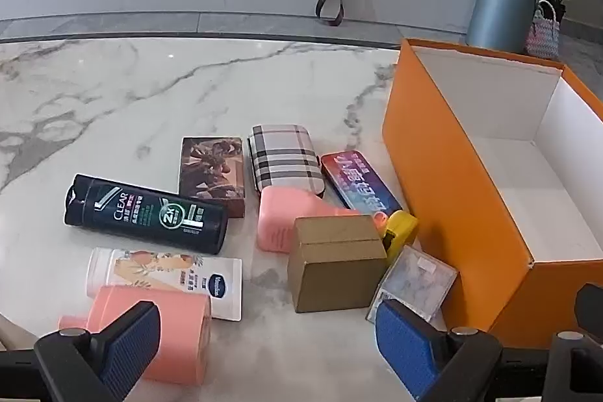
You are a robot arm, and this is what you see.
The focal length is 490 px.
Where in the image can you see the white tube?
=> x=168, y=277
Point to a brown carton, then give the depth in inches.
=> x=334, y=261, 12 in
